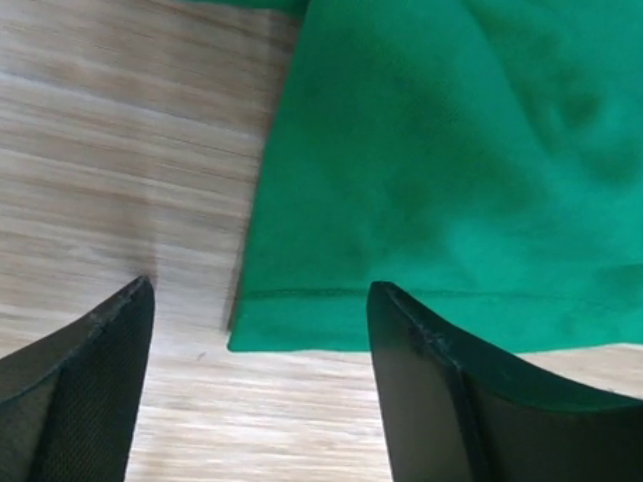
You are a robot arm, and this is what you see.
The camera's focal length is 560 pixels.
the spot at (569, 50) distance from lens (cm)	14
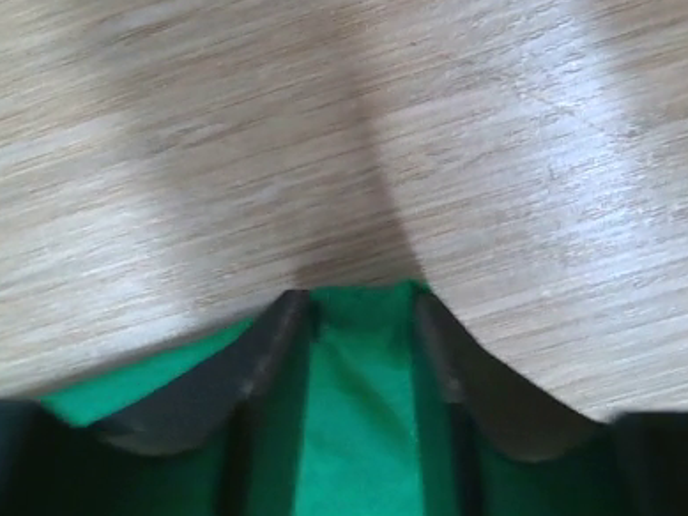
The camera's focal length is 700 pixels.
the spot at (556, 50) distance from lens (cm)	13
